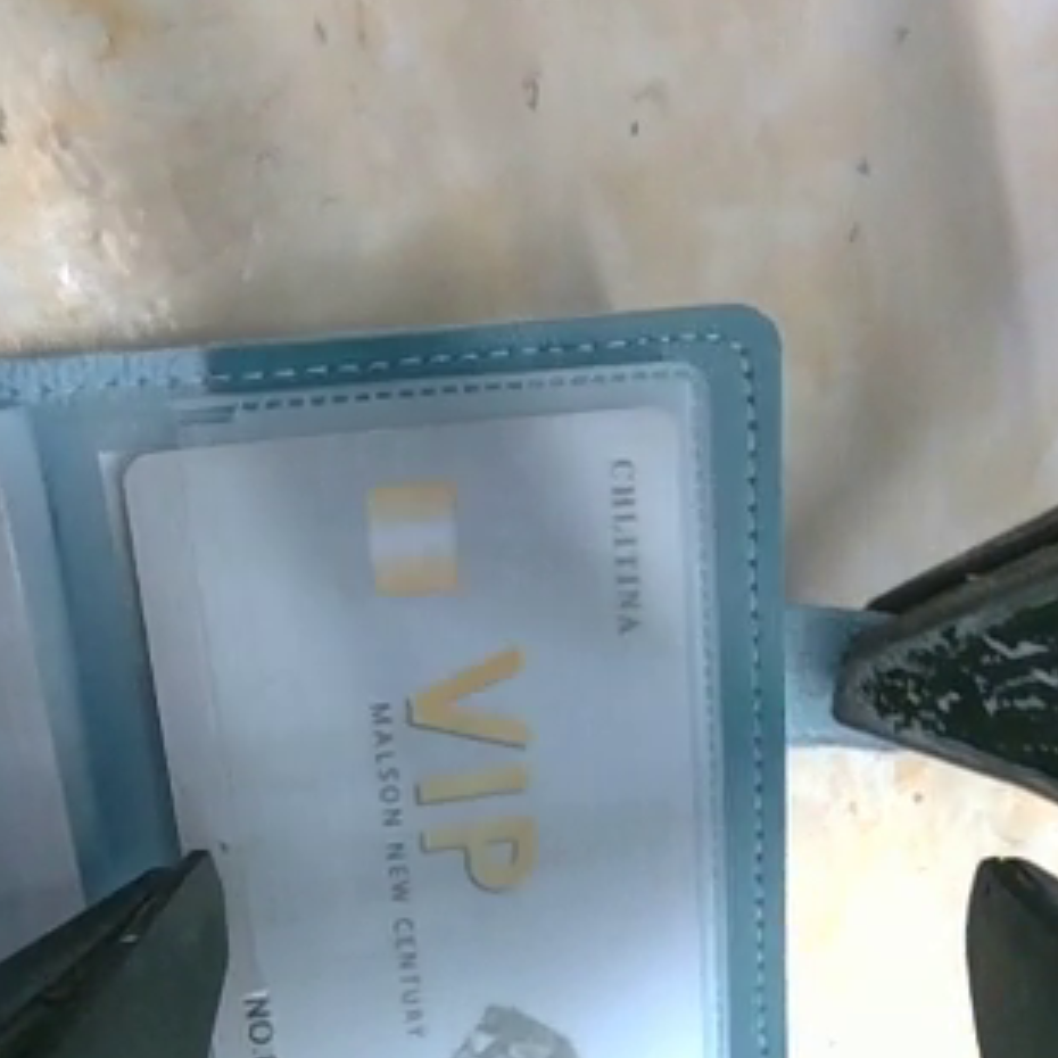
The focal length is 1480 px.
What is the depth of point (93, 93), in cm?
14.1
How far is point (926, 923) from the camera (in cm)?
24.8
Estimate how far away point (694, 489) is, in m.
0.160
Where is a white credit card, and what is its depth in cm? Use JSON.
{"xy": [421, 588], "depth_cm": 15.0}
